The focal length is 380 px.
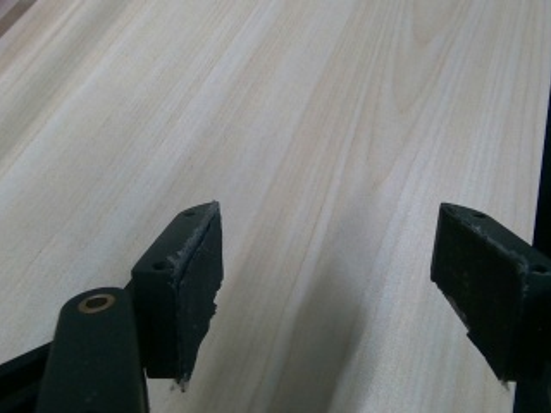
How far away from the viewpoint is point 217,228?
0.097 metres

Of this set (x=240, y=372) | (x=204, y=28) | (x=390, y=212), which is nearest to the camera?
(x=240, y=372)

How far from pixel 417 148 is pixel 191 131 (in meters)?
0.093

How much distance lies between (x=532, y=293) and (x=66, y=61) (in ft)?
0.557

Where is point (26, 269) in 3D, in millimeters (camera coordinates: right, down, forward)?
(-78, 20, 122)

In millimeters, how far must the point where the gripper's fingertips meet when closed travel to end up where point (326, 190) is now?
34

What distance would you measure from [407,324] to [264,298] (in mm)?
51

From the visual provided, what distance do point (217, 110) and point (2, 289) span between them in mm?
94

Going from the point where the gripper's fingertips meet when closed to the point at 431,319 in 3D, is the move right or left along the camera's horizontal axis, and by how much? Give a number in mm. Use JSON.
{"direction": "right", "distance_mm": 40}

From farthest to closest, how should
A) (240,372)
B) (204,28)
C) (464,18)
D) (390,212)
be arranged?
1. (464,18)
2. (204,28)
3. (390,212)
4. (240,372)

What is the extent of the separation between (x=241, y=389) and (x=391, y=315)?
56 mm

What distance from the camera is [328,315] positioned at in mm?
127

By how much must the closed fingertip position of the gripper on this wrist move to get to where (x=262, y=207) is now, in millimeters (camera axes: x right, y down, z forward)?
(-21, -7, 26)

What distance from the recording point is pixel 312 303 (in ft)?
0.421

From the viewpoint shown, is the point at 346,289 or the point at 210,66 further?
the point at 210,66

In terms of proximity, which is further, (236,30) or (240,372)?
(236,30)

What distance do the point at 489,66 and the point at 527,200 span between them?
7.1 cm

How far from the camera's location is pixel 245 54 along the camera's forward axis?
162 millimetres

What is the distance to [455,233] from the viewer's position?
0.284 feet

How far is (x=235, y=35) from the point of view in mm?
164

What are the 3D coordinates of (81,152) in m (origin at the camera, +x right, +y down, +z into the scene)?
(-0.069, -0.019, 0.137)

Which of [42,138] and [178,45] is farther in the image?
[178,45]

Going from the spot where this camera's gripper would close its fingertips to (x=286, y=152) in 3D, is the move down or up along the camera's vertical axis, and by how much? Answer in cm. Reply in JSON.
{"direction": "up", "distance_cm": 2.9}

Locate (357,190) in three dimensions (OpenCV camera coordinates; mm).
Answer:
(32, -6, 145)

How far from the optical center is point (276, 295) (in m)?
0.128

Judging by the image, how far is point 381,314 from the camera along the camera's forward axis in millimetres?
130

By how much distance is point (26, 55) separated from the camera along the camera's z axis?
14.8 centimetres
